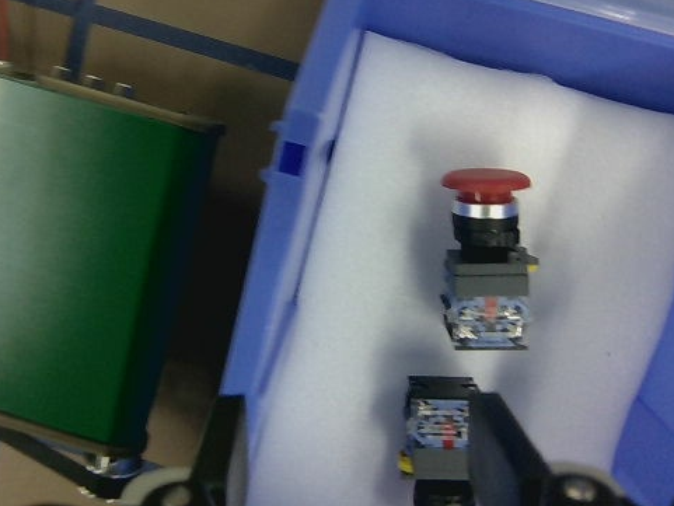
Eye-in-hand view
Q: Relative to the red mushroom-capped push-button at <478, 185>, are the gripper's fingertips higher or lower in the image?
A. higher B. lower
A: B. lower
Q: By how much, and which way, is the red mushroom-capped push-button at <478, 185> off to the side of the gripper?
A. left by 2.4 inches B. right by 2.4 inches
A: B. right by 2.4 inches
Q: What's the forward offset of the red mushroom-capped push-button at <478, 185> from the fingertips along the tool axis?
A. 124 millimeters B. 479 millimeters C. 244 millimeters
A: A. 124 millimeters
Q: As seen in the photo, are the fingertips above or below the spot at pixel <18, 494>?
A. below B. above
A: B. above
